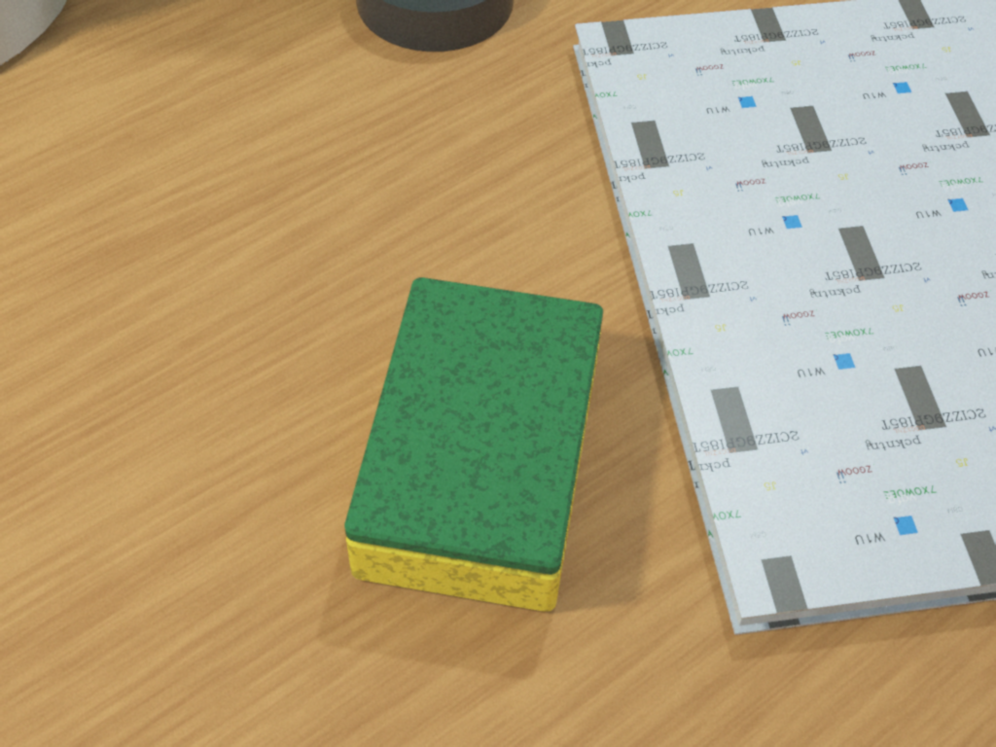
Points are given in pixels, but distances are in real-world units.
Point (305, 727) lies at a distance from point (924, 271) of about 24.2 centimetres.
The distance between the lens and the sponge @ (477, 444) is 36.9 centimetres.
Measured from the camera, point (652, 294) is 42.4 centimetres away.
Point (891, 394) appears at a camera distance of 40.3 centimetres.
The distance from the camera to point (924, 271) is 43.2 centimetres.
The estimated distance from the sponge @ (477, 444) to point (53, 281) is 16.4 centimetres.
The picture puts point (750, 561) at a depth of 36.9 centimetres.
From the lens, point (305, 727) is about 35.1 centimetres away.
